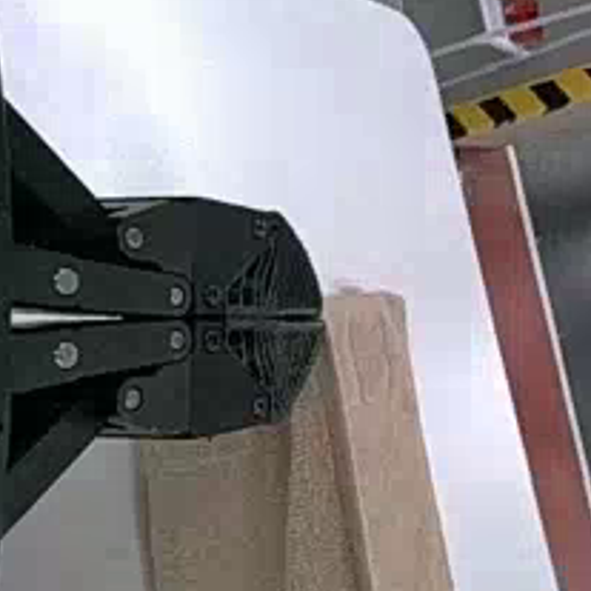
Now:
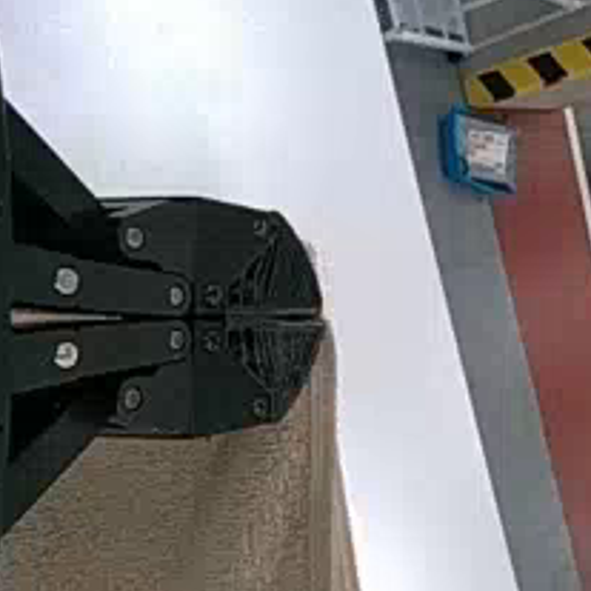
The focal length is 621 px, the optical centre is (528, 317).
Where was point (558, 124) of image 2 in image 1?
[502, 160]
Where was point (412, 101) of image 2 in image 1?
hidden
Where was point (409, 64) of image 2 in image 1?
hidden
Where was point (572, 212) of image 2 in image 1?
[517, 244]
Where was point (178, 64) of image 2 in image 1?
[329, 128]
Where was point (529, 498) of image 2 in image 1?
hidden
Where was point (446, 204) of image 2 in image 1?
hidden
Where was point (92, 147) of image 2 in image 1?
[290, 191]
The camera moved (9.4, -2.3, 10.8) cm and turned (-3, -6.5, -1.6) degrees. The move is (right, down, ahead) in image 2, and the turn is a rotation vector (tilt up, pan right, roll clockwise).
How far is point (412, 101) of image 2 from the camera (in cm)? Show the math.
Same point in image 1: hidden, so can't triangulate
Depth: about 182.6 cm
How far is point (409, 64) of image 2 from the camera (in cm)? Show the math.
Same point in image 1: hidden, so can't triangulate
Depth: about 183.5 cm
